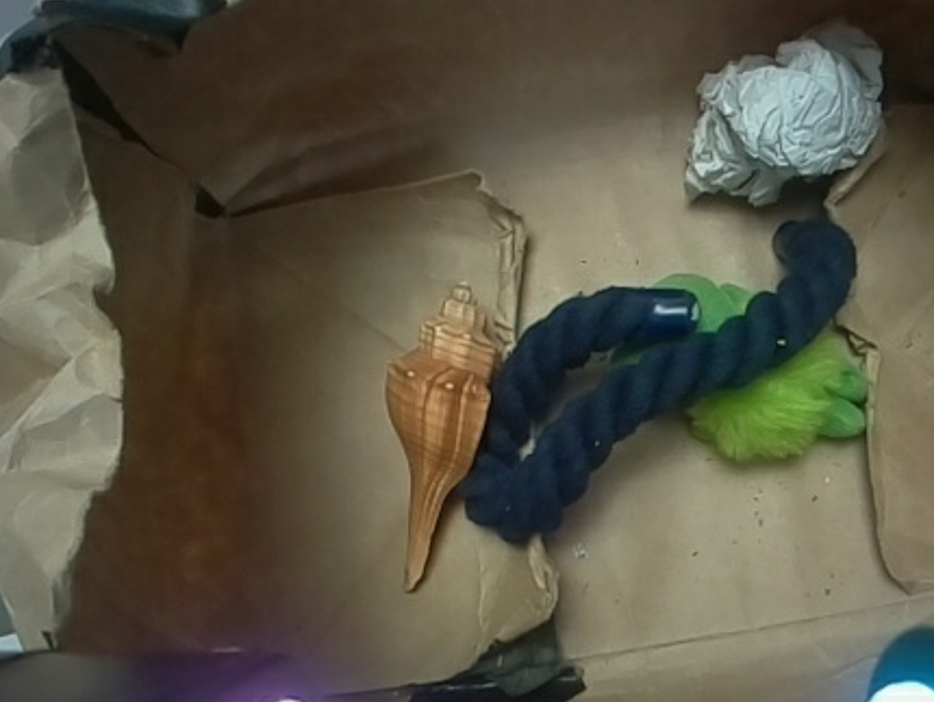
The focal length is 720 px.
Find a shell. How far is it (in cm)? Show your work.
Position in the image: (439, 381)
Opposite edges: (404, 567), (457, 285)
Size in the image = sqrt((457 - 404)^2 + (567 - 285)^2) = 287 px
True size: about 8.6 cm
Distance from the camera = focal length * true size / size in the image = 720 * 8.6 / 287 = 21.6 cm
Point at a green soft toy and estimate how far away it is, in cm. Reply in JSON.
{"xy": [811, 400], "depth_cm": 19.9}
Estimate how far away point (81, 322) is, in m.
0.12
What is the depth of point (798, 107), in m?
0.19
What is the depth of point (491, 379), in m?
0.21
